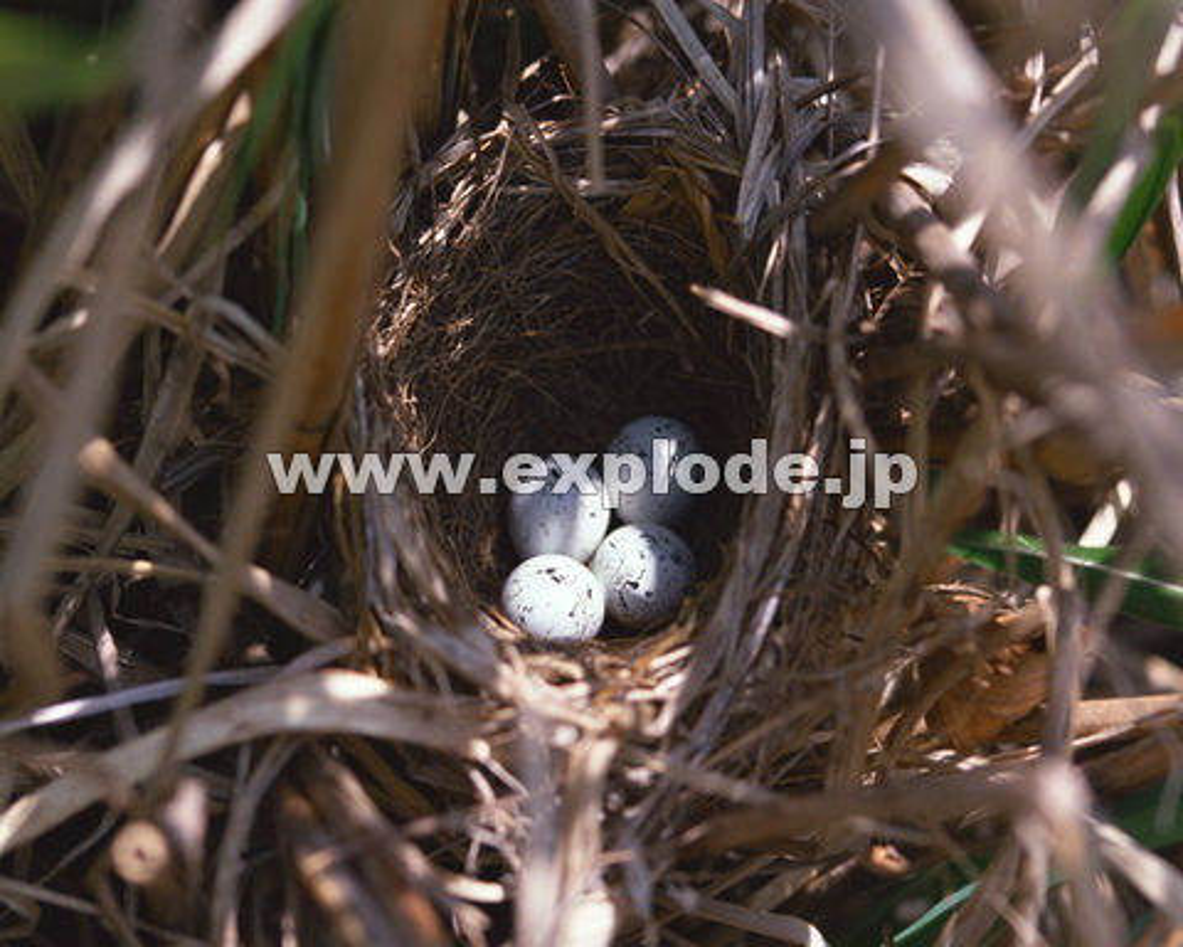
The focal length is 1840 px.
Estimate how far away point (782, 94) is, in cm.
25.8
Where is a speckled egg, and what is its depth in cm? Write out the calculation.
Location: (659, 469)
Opposite edges: (651, 521), (659, 415)
Apparent span = sqrt((659 - 651)**2 + (521 - 415)**2) = 106 px
Physical span ~ 1.7 cm
Distance = focal length * physical span / apparent span = 1840 * 1.7 / 106 = 29.5 cm
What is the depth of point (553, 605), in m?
0.276
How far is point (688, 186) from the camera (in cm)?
26.4
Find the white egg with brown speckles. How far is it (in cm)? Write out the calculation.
Location: (553, 600)
Opposite edges: (506, 580), (602, 617)
Apparent span = sqrt((602 - 506)**2 + (617 - 580)**2) = 103 px
Physical span ~ 1.6 cm
Distance = focal length * physical span / apparent span = 1840 * 1.6 / 103 = 28.6 cm
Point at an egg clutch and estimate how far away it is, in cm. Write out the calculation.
Location: (600, 556)
Opposite edges: (531, 635), (691, 432)
Apparent span = sqrt((691 - 531)**2 + (635 - 432)**2) = 258 px
Physical span ~ 4.1 cm
Distance = focal length * physical span / apparent span = 1840 * 4.1 / 258 = 29.2 cm
